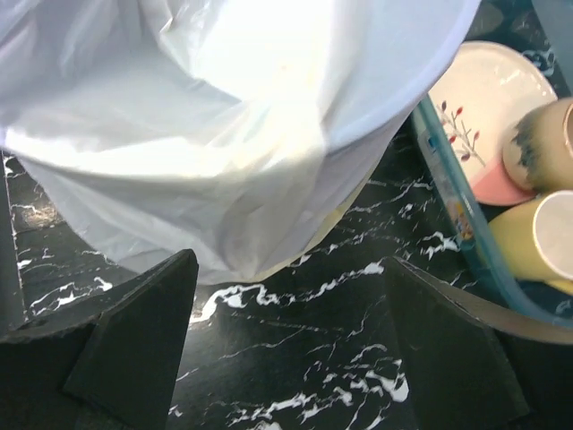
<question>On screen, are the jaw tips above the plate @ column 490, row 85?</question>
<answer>no</answer>
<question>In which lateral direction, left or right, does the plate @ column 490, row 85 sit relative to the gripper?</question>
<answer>right</answer>
